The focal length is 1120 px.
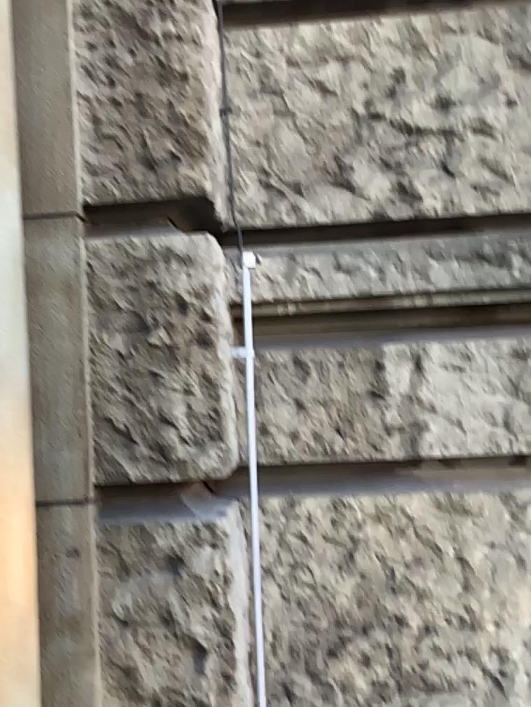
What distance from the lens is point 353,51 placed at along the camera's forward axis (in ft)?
7.91

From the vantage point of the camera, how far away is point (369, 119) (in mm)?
2405

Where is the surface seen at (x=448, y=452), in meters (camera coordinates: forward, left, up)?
(2.38, -0.38, -0.20)

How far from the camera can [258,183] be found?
2.42 metres

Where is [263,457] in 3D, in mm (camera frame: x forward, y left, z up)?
(2380, 5, -218)

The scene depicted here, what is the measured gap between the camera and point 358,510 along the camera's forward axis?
2.36m

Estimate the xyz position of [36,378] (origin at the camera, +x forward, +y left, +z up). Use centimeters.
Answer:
(195, 40, -4)

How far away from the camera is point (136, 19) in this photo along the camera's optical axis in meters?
2.01

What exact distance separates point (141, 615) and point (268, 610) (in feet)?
1.49

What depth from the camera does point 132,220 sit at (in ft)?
6.55

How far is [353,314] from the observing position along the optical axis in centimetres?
245

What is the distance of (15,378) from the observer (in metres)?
1.47

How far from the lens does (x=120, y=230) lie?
6.55 feet
